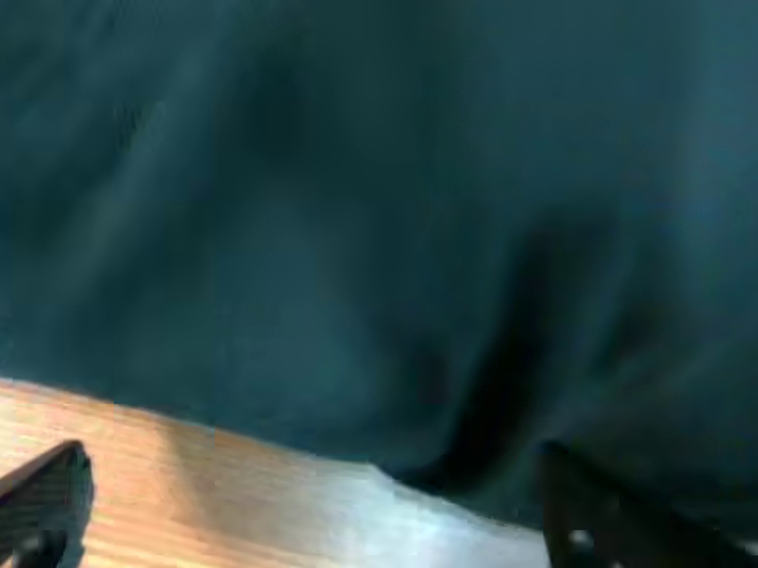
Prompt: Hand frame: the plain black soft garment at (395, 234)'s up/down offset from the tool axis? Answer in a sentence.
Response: The vertical component of the plain black soft garment at (395, 234)'s offset from the gripper axis, in the wrist image, is 3.1 centimetres up.

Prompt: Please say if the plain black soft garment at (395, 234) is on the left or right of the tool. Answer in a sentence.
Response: In the photo, the plain black soft garment at (395, 234) is found to the right of the gripper.

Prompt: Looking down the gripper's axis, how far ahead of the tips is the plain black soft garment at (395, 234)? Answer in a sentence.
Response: In the pointing direction, the distance still to close between the jaws and the plain black soft garment at (395, 234) is 4.0 centimetres.

